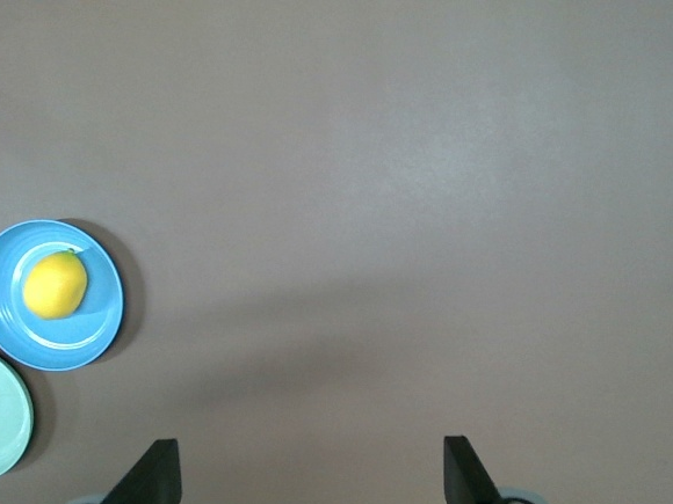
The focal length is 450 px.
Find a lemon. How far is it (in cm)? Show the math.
Location: (55, 286)
Edge pixels: (32, 310), (80, 262)
Size in the image = sqrt((80 - 32)^2 + (310 - 262)^2) = 68 px
Real size: about 7.9 cm
Depth = focal length * real size / size in the image = 450 * 7.9 / 68 = 52.3 cm
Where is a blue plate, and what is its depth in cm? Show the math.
Location: (59, 344)
Edge pixels: (14, 225), (84, 364)
Size in the image = sqrt((84 - 14)^2 + (364 - 225)^2) = 156 px
Real size: about 19.8 cm
Depth = focal length * real size / size in the image = 450 * 19.8 / 156 = 57.1 cm
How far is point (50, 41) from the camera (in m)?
0.552
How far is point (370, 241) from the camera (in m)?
0.559
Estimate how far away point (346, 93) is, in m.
0.537
